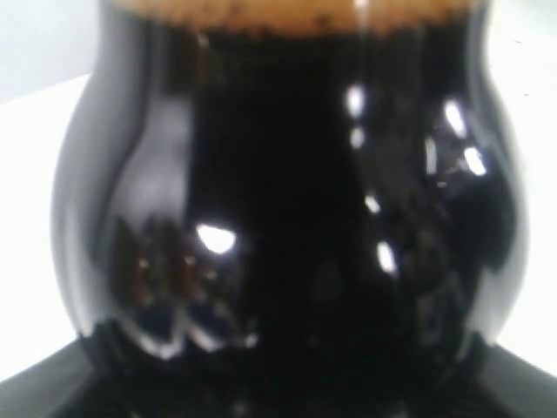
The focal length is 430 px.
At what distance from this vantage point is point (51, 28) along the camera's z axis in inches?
17.31

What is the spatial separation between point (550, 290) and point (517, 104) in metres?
0.245

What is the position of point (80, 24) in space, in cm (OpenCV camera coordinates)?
(-20.5, -17.2, 45.2)

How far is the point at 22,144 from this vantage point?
1.284ft

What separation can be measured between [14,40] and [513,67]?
0.543m

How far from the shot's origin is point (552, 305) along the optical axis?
24.0 cm

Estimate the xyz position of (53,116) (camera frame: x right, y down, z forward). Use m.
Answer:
(-0.224, -0.074, 0.433)

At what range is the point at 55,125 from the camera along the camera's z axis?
41.9 centimetres

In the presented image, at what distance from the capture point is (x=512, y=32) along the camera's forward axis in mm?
605

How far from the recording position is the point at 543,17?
25.95 inches

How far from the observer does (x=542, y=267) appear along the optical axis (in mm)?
263

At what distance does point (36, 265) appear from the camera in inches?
10.74

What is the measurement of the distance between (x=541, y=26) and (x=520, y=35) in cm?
6.2

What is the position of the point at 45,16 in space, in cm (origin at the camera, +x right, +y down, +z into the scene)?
(-23.1, -17.4, 43.3)

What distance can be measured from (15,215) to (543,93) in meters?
0.497

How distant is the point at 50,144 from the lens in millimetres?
391
